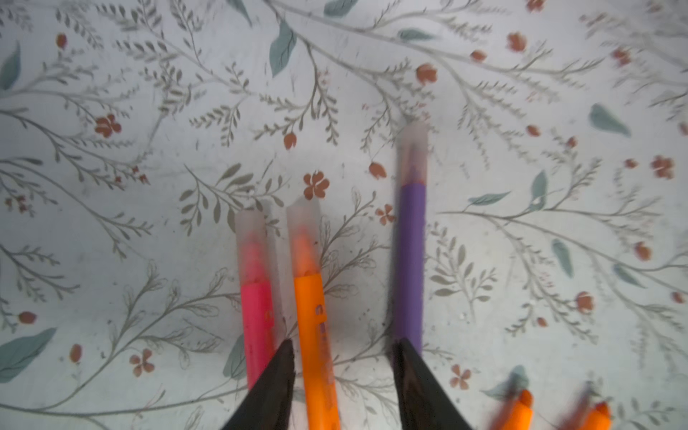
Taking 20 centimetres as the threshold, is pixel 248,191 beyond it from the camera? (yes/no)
no
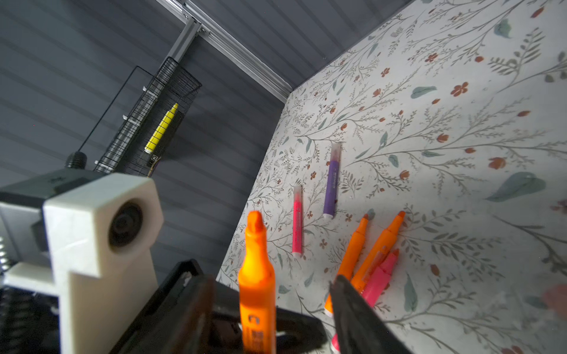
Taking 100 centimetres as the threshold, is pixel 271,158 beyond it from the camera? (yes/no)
no
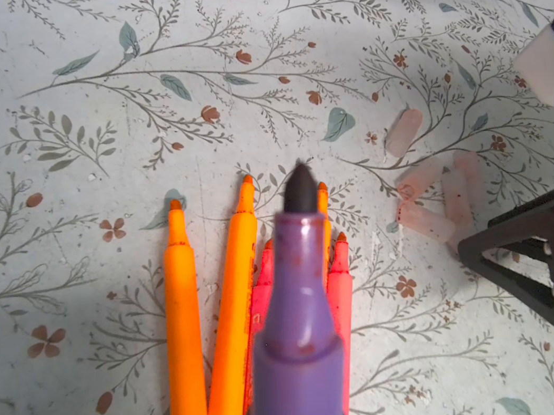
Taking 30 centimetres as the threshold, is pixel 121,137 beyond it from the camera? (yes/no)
no
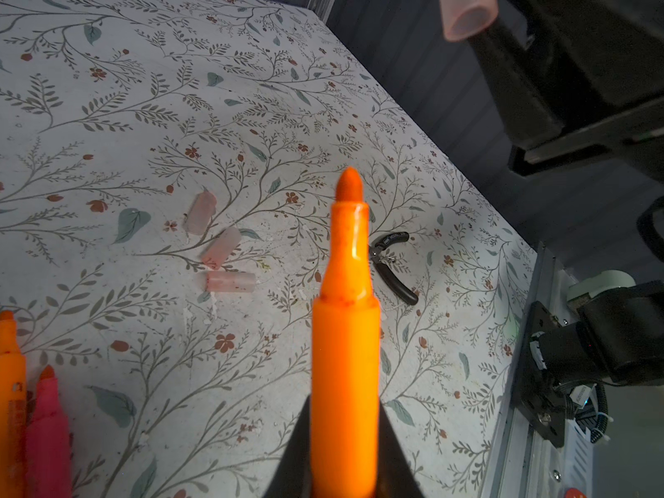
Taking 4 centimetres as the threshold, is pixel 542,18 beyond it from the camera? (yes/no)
yes
